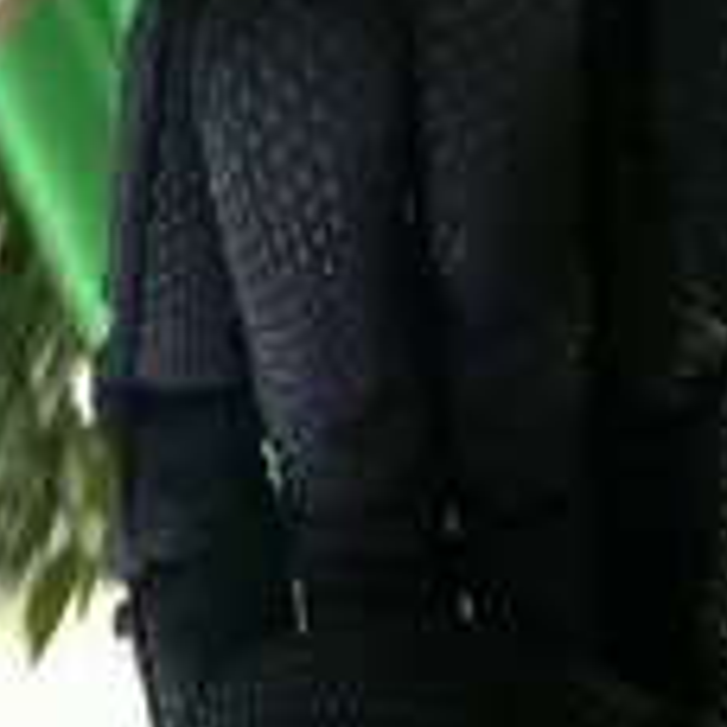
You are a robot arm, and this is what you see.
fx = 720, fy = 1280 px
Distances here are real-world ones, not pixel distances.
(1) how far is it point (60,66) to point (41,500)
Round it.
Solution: 2.0 m
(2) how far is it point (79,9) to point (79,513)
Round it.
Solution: 2.1 m
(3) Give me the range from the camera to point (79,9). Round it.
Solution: About 1.5 m.
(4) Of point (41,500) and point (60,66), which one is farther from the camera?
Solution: Point (41,500) is farther.
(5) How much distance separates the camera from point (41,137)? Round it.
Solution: 1.5 m from the camera.
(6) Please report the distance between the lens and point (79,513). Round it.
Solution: Depth: 3.3 m.
